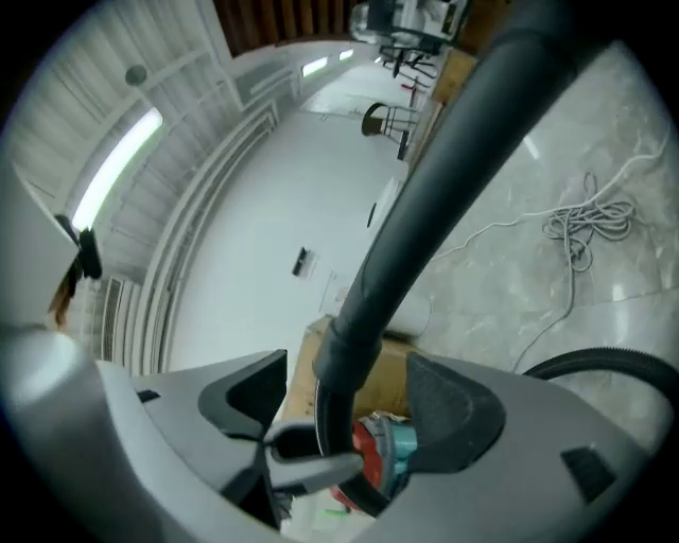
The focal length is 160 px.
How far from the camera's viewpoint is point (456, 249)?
0.784 metres

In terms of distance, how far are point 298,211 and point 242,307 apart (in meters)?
1.213

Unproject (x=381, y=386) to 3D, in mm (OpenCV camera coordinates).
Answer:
(161, 464, 566)

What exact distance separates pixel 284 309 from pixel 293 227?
0.877m

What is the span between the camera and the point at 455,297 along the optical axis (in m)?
0.693

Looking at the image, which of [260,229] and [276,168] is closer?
[260,229]

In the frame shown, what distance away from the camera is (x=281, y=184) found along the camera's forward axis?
1.819 meters

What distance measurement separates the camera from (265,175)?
6.105 ft

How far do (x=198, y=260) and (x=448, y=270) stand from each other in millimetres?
2558

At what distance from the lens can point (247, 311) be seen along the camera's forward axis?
1.490 m

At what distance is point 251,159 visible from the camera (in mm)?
1949

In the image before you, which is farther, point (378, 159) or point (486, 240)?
point (378, 159)

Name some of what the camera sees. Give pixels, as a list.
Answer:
- smooth tube (424, 212)

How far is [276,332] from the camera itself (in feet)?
4.746

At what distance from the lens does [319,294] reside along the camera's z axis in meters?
1.529

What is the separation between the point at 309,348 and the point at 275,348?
104.5 cm

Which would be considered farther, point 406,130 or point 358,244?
point 406,130

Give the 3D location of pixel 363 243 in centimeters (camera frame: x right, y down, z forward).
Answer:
(22.2, -31.5, 164.4)
